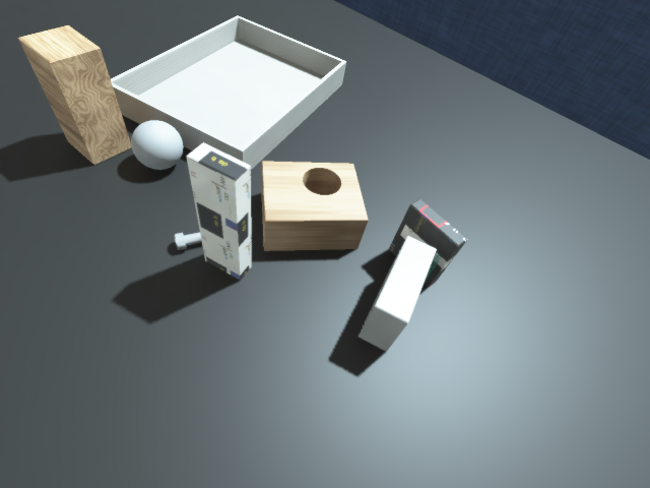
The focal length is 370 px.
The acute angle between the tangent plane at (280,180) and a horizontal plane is 0°.
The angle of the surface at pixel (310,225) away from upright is 2°.
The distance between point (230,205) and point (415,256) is 12.4 centimeters.
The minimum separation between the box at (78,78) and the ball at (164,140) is 1.4 centimeters.
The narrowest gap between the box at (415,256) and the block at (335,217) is 3.1 centimeters.
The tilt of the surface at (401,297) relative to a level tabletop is 0°.
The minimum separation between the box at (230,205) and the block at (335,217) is 1.8 centimeters.
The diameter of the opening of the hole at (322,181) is 3.1 centimeters.
